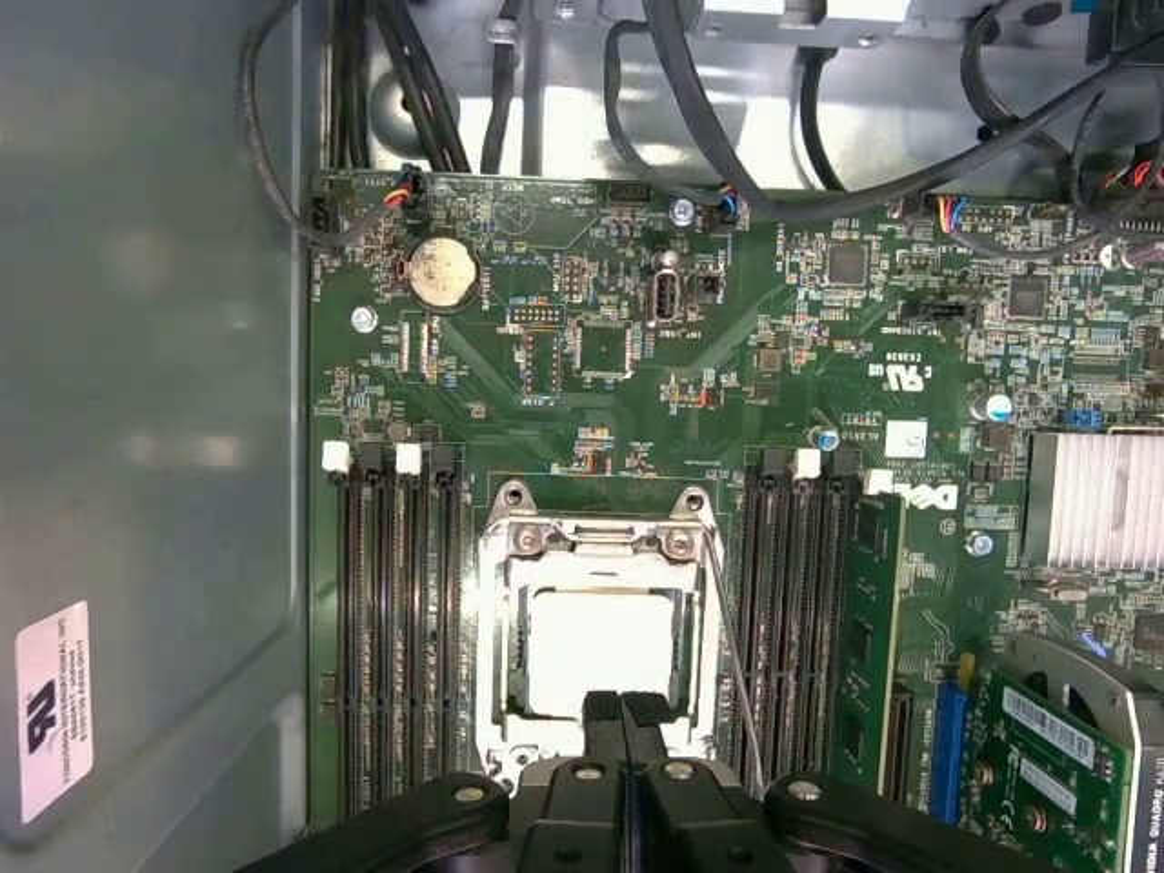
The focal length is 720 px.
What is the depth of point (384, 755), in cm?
22.9
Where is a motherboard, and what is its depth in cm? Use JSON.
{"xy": [548, 390], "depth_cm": 22.3}
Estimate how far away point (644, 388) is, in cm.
22.4
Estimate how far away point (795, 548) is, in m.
0.226
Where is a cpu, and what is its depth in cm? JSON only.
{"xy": [592, 648], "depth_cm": 22.1}
